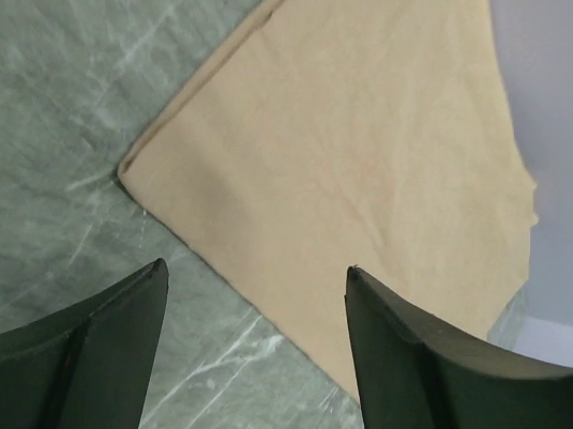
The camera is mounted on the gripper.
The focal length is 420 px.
the point at (403, 78) distance from lens: 37.9 centimeters
dist the point at (403, 78) to the point at (102, 282): 30.6 centimeters
the point at (149, 238) camera depth: 21.3 centimeters
the point at (159, 48) z distance from camera: 20.3 centimeters
camera range to the point at (102, 282): 19.7 centimeters
